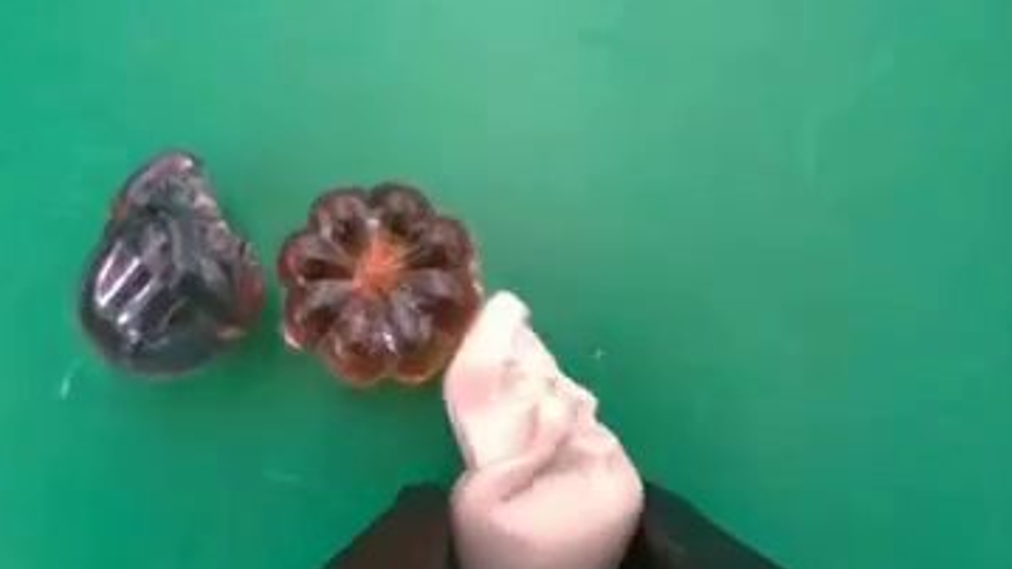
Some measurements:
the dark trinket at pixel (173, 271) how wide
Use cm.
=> Around 2.0 cm.
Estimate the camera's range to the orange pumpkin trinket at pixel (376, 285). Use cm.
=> Around 10.3 cm.
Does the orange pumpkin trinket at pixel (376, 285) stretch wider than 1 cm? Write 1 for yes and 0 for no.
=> 1
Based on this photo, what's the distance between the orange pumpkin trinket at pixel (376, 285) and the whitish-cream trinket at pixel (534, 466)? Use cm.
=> Around 2.7 cm.
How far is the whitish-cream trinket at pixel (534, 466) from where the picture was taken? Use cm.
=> Around 9.4 cm.
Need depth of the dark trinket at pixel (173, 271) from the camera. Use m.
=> Around 0.100 m.
